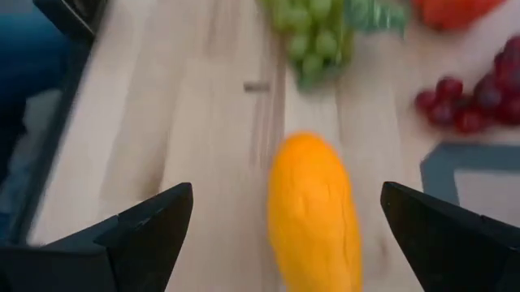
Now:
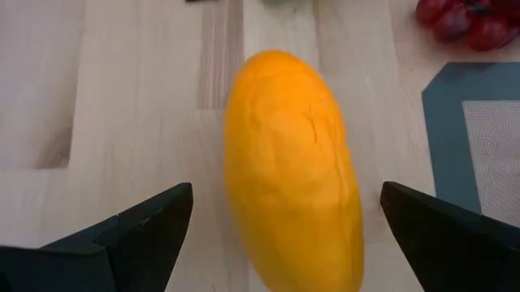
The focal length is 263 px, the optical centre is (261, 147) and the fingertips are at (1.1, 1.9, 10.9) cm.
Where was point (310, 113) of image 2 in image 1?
[327, 180]
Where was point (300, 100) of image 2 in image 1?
[321, 171]
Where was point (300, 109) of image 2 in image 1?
[321, 177]
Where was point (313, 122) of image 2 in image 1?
[329, 186]
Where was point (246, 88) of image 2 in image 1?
[286, 159]
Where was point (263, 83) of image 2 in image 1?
[297, 157]
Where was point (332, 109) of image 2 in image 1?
[343, 178]
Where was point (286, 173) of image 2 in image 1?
[309, 218]
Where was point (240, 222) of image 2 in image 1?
[277, 249]
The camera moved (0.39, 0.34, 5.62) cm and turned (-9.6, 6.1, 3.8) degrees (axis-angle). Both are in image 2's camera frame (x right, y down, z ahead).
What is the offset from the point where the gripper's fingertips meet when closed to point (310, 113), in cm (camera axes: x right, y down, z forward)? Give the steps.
Same point in image 1: (327, 180)
Lens distortion: small
With the camera's turn undone = (327, 180) rotated by (9.6, -6.1, -3.8) degrees = (298, 132)
Shift in y = 132 - 113 = 19 px
Pixels from centre = 132 - 147 = -15 px
Depth = (focal length × move down - pixels from centre × move ahead) / shift = (263 × 0.34 - (-15) × 5.62) / 19 = (89.42 - (-84.3)) / 19 = 173.72 / 19 = 9.1 cm
Right of the camera = (x - centre x) × depth / focal length = (310 - 261) × 9.1 / 263 = 1.7 cm
Down from the camera = (y - centre y) × depth / focal length = (113 - 147) × 9.1 / 263 = -1.2 cm
From the fingertips = (right, down, depth) - fingertips = (1.7, -1.2, 9.1) - (1.1, 1.9, 10.9) = (0.6, -3.1, -1.8) cm
Would closing now pinch that exact spot? no
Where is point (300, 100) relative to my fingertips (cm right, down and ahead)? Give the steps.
Same point in image 1: (321, 171)
Lens distortion: small
With the camera's turn undone = (321, 171) rotated by (9.6, -6.1, -3.8) degrees = (292, 124)
Shift in y = 124 - 100 = 24 px
Pixels from centre = 124 - 147 = -23 px
Depth = (focal length × move down - pixels from centre × move ahead) / shift = (263 × 0.34 - (-23) × 5.62) / 24 = (89.42 - (-129.26)) / 24 = 218.68 / 24 = 9.1 cm
Right of the camera = (x - centre x) × depth / focal length = (300 - 261) × 9.1 / 263 = 1.3 cm
Down from the camera = (y - centre y) × depth / focal length = (100 - 147) × 9.1 / 263 = -1.6 cm
From the fingertips = (right, down, depth) - fingertips = (1.3, -1.6, 9.1) - (1.1, 1.9, 10.9) = (0.2, -3.5, -1.8) cm
Would closing now pinch that exact spot? no
